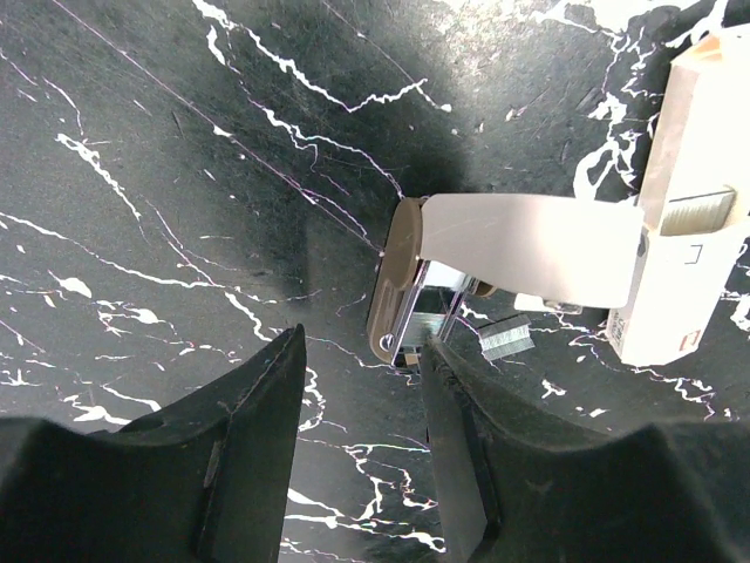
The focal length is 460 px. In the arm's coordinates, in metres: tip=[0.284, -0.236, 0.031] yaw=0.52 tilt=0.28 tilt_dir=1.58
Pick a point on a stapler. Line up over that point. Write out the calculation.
Stapler: pixel (566, 251)
Spot straight below the gripper: (356, 315)
Gap right in the image ≈ 0.025 m
Gap up in the image ≈ 0.066 m
Image right, in the arm's axes = (cos(yaw), sin(yaw)) = (cos(0.52), sin(0.52)) = (0.868, 0.497)
Image up, in the arm's axes = (-sin(yaw), cos(yaw)) = (-0.497, 0.868)
Move = gap right * image right + gap up * image up = 0.025 * (0.868, 0.497) + 0.066 * (-0.497, 0.868) = (-0.011, 0.070) m
Target = tip + move = (0.284, -0.236) + (-0.011, 0.070) = (0.273, -0.166) m
Distance to move = sqrt((-0.011)^2 + 0.070^2) = 0.071 m
Already lined up (within 0.02 m)? 0.071 >= 0.02, so no
